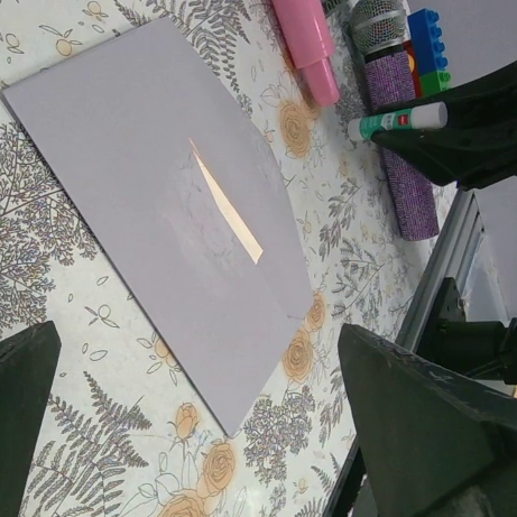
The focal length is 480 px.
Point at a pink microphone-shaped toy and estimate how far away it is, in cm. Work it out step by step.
Position in the image: (316, 38)
Opposite edges: (292, 55), (332, 42)
Size in the image = sqrt((332 - 292)^2 + (55 - 42)^2) = 42 px
Physical size: about 3.1 cm
Depth = focal length * physical size / size in the image = 480 * 3.1 / 42 = 35.4 cm
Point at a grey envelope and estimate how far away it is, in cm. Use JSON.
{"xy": [128, 114], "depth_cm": 25.1}
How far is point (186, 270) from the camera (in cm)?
26.9
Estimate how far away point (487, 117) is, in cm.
38.8
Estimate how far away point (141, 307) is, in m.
0.249
